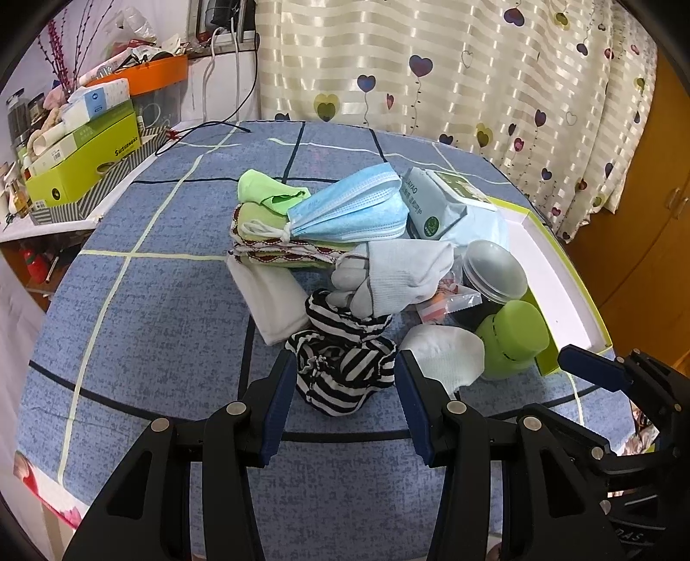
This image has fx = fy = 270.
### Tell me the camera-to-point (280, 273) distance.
21.6 cm

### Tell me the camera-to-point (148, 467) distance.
4.7 cm

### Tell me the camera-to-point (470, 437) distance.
6.2 cm

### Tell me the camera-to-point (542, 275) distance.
31.3 cm

